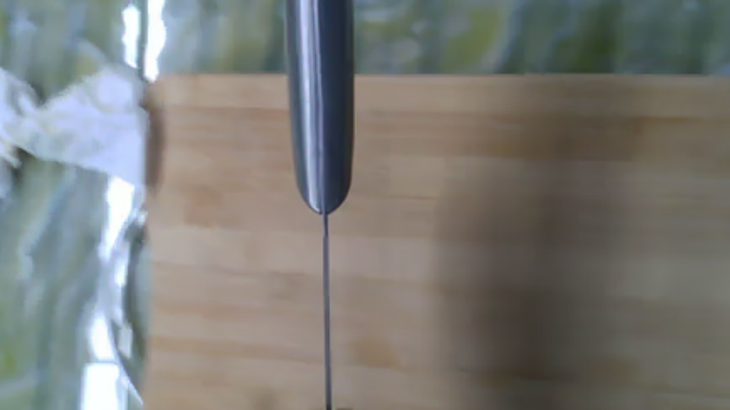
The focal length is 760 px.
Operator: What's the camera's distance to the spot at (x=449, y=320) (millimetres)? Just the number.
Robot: 361
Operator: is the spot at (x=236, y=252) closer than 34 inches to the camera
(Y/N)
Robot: Y
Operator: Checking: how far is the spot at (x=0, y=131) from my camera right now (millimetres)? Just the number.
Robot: 417
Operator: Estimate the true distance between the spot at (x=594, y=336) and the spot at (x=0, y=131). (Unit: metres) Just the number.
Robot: 0.329
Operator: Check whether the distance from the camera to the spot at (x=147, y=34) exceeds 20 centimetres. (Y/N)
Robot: Y
